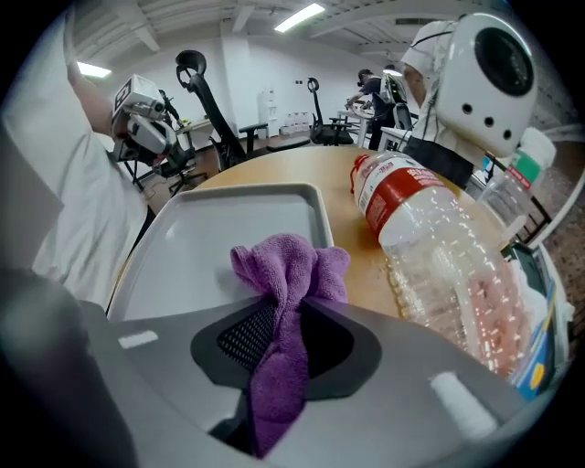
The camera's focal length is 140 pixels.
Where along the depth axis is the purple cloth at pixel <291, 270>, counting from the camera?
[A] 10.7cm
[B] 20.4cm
[A]
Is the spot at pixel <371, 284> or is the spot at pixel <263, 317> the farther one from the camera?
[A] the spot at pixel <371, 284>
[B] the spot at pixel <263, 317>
[A]
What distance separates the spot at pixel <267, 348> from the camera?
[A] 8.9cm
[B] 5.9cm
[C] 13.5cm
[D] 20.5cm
[A]
